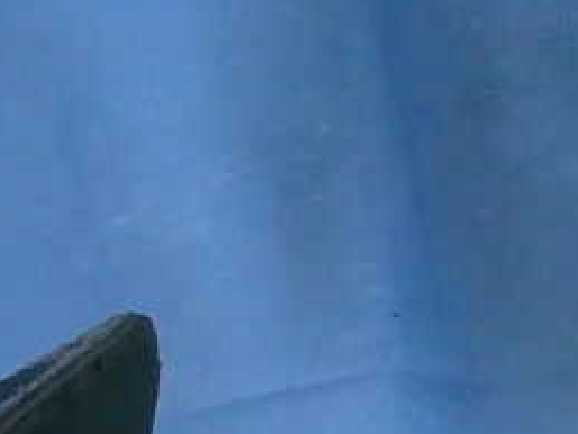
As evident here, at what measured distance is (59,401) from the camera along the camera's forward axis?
11.6 centimetres

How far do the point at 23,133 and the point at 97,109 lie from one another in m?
0.02

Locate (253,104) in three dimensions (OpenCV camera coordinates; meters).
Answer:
(-0.007, -0.023, 0.204)

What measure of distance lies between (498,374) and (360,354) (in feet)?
0.10

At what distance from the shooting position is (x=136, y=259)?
0.22m

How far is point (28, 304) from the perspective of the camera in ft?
0.78

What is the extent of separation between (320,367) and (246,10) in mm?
77

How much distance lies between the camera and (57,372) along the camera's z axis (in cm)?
12.0

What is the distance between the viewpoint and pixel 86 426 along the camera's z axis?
0.12 meters

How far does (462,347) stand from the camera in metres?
0.20

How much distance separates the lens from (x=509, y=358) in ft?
0.64

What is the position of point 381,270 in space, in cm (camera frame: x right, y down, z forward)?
(2.0, 1.1, 20.2)

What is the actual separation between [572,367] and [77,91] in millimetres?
121

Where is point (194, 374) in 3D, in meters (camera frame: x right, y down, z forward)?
(-0.020, 0.036, 0.226)

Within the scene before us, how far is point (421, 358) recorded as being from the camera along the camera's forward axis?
0.20 meters

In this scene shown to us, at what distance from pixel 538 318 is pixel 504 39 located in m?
0.06

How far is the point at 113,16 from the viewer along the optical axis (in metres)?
0.21
